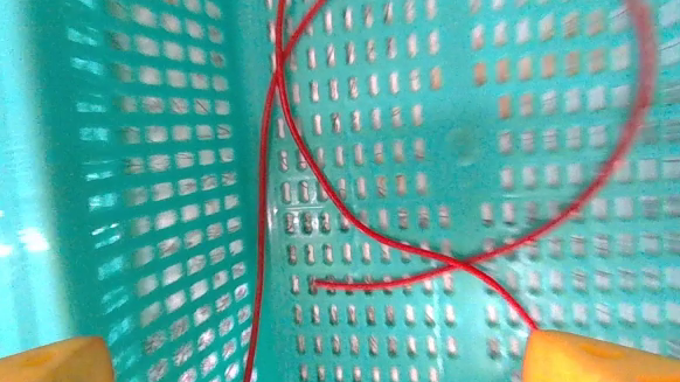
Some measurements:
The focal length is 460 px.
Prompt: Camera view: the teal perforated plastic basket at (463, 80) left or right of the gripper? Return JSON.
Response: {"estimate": "right"}

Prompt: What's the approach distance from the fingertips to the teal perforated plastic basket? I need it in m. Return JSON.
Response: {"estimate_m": 0.125}

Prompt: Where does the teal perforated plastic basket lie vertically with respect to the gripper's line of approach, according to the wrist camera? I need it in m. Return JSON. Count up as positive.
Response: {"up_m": 0.029}

